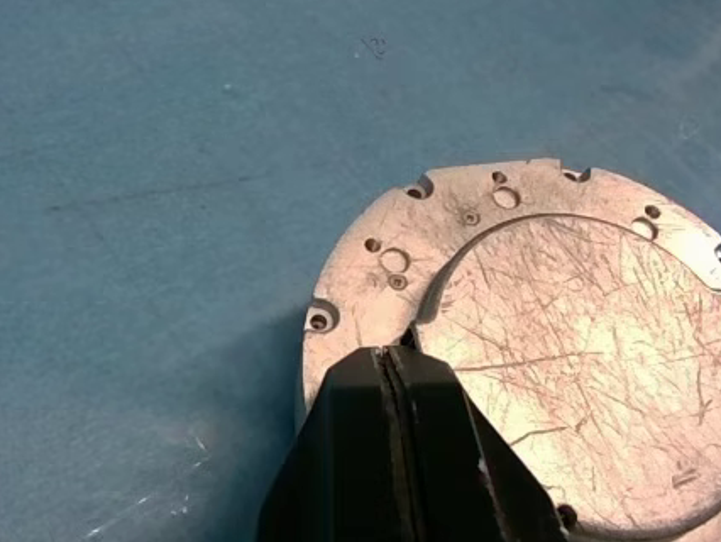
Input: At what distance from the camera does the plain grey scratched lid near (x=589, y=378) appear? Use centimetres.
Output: approximately 11.0 centimetres
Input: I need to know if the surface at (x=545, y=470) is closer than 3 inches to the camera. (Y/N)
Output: N
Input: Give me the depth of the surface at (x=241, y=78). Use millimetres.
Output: approximately 189 millimetres
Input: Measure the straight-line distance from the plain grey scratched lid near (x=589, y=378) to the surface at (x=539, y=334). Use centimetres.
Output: approximately 1.1 centimetres
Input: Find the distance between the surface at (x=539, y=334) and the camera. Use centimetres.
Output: approximately 11.2 centimetres
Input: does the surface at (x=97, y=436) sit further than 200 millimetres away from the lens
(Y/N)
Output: N
